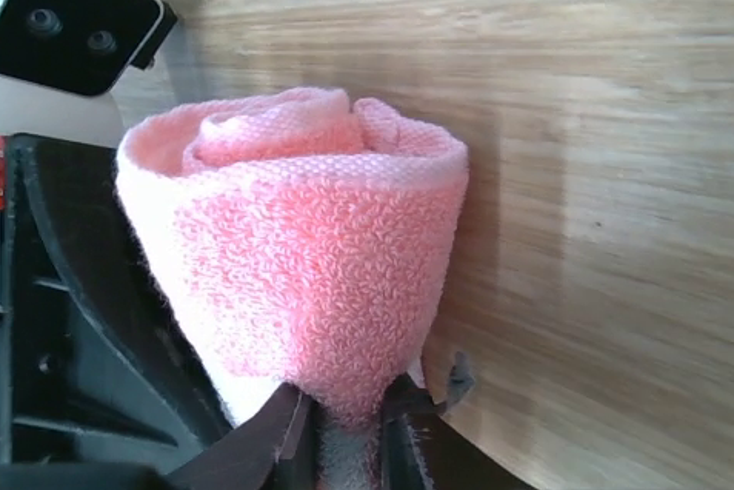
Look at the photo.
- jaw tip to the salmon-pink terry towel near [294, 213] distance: 5.4 cm
